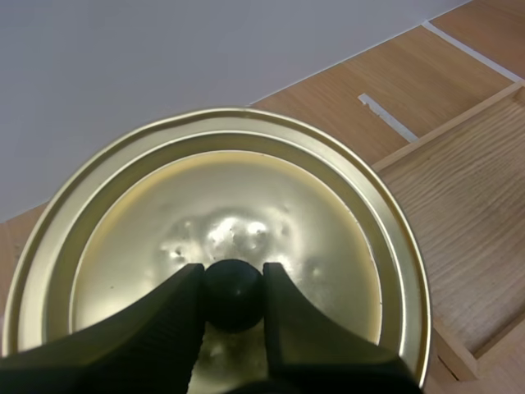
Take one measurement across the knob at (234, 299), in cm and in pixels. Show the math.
Real span ≈ 2.5 cm
Edges: (234, 259), (234, 332)
Apparent span = 332 - 259 = 73 px
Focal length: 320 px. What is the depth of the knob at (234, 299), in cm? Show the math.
Depth = focal length × real span / apparent span = 320 × 2.5 / 73 = 11.0 cm
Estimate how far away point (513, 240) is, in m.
0.256
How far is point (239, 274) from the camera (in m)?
0.111
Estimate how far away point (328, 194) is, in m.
0.150
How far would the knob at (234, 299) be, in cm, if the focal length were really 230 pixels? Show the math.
Depth = focal length × real span / apparent span = 230 × 2.5 / 73 = 7.9 cm
